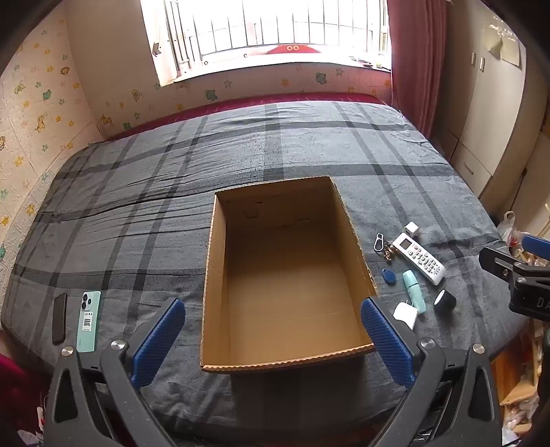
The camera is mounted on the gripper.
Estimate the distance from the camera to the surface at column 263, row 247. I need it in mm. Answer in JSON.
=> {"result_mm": 428}
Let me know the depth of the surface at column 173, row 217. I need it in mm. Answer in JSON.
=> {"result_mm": 514}
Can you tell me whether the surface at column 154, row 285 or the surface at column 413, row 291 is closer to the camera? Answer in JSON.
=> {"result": "surface at column 413, row 291"}
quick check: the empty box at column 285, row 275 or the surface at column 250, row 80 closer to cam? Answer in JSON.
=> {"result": "empty box at column 285, row 275"}
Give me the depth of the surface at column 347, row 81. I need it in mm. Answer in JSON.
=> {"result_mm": 1028}
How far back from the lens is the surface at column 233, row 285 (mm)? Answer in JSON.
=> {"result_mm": 383}
